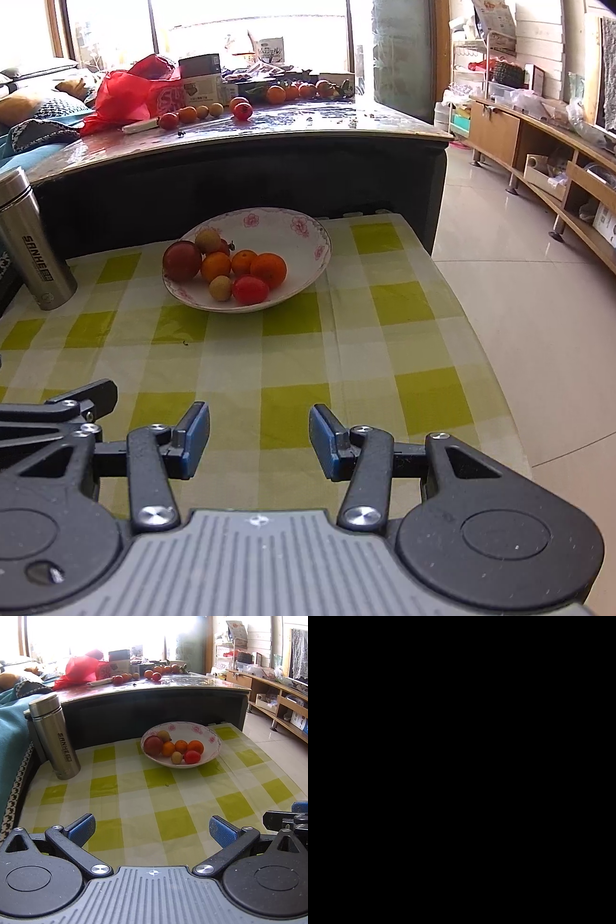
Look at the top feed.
- viewer distance to the white flowered plate at (302, 231) (cm): 40.2
- the dark table at (302, 136) range from camera (cm): 36.5
- the red tomato at (250, 288) est. width (cm): 3.4
- the dark red apple at (181, 259) depth value (cm): 35.5
